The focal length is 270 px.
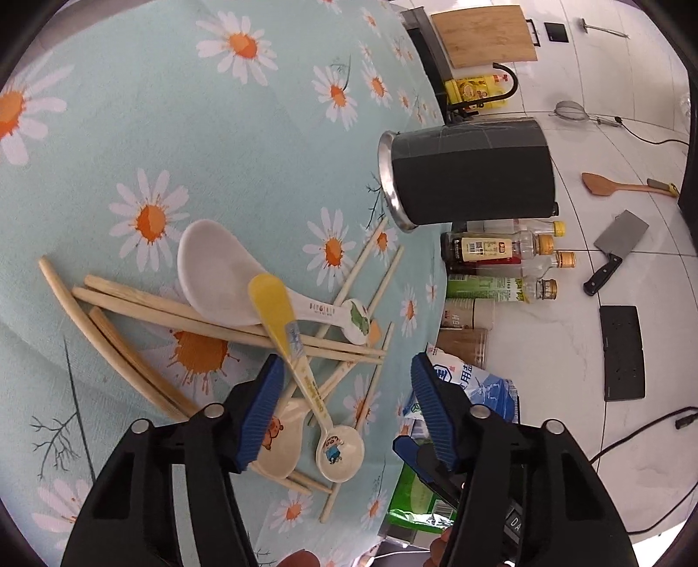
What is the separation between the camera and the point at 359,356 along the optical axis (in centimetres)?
17.6

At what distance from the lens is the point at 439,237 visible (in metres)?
0.432

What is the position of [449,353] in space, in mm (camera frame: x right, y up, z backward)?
(145, -91, -370)

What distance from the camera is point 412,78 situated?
0.370 m

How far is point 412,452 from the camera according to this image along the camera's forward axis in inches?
8.40

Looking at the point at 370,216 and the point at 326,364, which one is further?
the point at 370,216

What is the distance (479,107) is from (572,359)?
0.968 m

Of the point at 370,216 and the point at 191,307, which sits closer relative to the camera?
the point at 191,307

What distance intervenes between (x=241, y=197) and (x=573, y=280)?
54.6 cm

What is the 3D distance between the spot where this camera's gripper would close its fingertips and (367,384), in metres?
0.100

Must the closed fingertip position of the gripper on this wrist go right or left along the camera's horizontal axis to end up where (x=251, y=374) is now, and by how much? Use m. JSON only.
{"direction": "left", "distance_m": 0.047}

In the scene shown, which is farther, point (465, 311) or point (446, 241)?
point (446, 241)

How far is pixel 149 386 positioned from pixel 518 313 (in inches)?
19.83

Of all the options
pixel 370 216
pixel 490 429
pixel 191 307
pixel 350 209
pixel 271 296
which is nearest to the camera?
pixel 490 429

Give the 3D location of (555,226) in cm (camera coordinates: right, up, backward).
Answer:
(39.5, 12.7, -39.9)

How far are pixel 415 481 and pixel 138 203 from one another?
39.8 centimetres

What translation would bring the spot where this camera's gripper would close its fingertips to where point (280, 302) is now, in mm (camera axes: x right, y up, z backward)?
(-30, 30, 16)

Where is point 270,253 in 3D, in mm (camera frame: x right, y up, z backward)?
(-40, 20, -130)

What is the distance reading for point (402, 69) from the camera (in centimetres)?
32.4

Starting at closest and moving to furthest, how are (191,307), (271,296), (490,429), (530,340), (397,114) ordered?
(490,429), (191,307), (271,296), (397,114), (530,340)

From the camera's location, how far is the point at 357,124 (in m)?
0.204

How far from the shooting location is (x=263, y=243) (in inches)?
4.98

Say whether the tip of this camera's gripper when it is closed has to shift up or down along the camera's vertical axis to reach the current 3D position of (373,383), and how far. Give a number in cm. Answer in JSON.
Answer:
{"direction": "down", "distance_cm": 4.4}

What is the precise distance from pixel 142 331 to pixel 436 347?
0.351m

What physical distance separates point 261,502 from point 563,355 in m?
0.459

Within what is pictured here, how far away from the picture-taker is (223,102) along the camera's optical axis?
96 millimetres

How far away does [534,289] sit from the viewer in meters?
0.371
